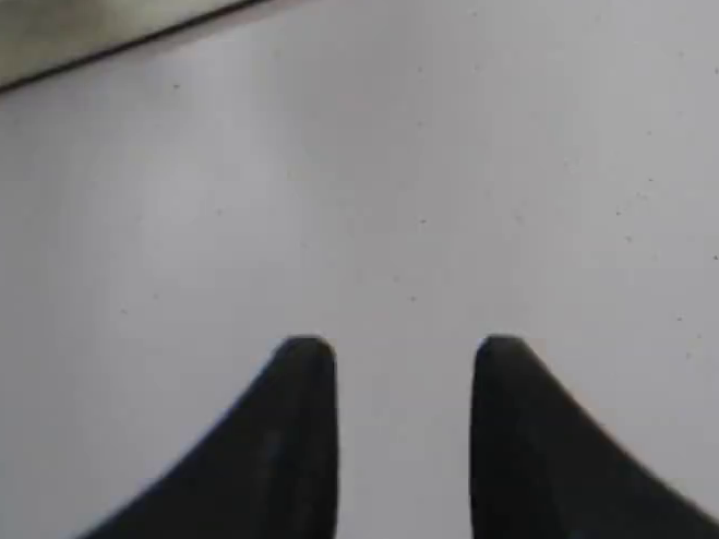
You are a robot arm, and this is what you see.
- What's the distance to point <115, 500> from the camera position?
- 27.8cm
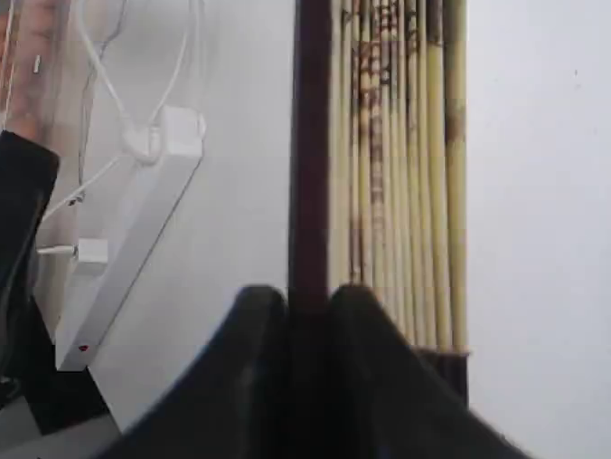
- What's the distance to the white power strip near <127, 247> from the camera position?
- 80.8cm
